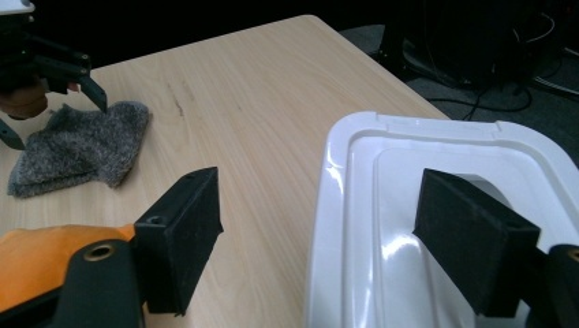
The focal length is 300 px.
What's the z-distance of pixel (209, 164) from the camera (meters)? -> 0.377 m
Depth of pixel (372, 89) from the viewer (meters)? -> 0.470 m
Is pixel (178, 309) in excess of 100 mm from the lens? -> no
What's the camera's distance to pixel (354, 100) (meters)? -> 0.454 m
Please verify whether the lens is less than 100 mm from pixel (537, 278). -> yes
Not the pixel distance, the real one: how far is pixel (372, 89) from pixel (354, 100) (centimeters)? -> 4.1 cm
